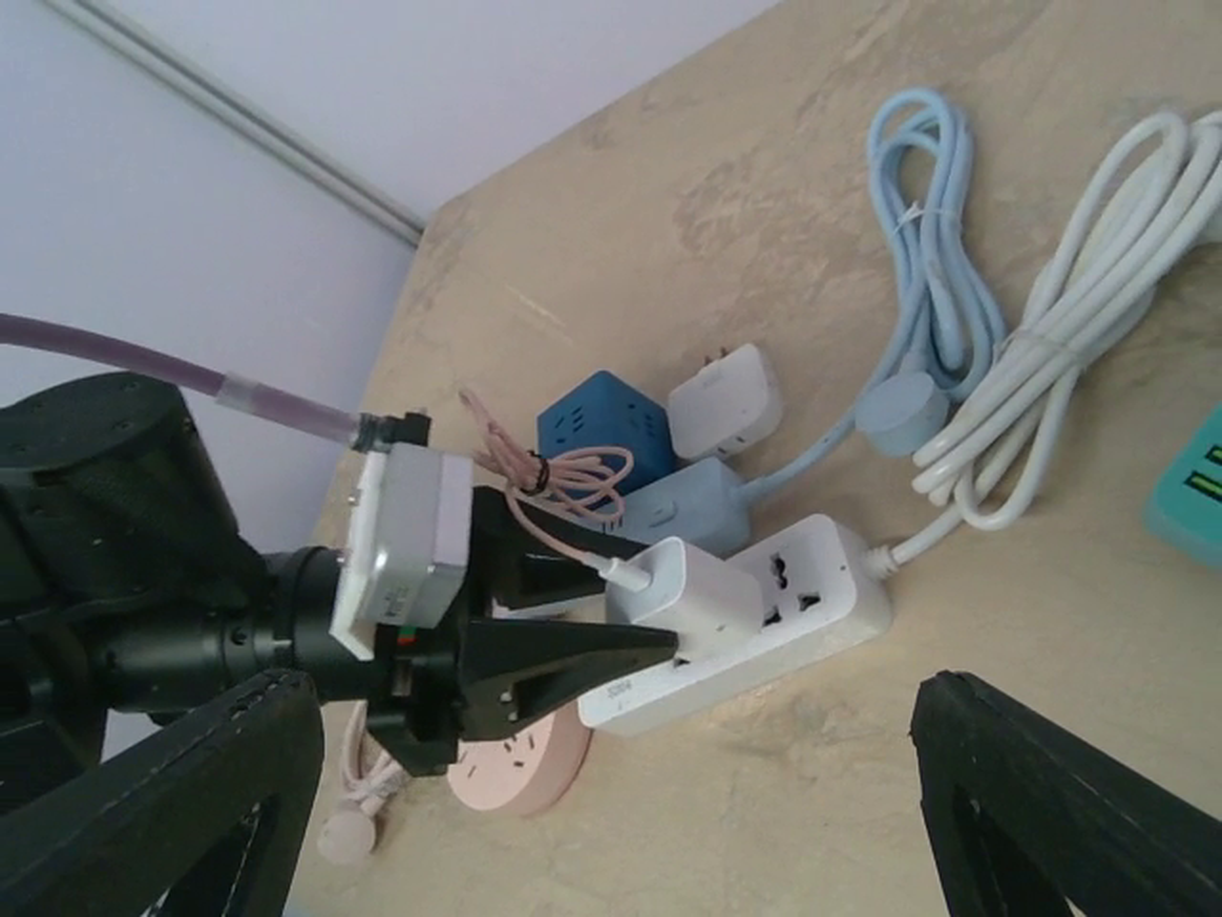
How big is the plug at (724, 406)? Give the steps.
Actual span ~ 6.7 cm
Edge pixels: (671, 435), (776, 380)
Span in pixels = sqrt((776 - 671)**2 + (435 - 380)**2) = 119 px
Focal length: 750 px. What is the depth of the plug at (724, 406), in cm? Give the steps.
Depth = focal length * actual span / span in pixels = 750 * 6.7 / 119 = 42.2 cm
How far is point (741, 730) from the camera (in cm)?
34.1
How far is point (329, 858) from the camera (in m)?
0.480
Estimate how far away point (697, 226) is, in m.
0.519
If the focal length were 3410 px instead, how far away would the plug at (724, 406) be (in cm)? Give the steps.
Depth = focal length * actual span / span in pixels = 3410 * 6.7 / 119 = 192.0 cm
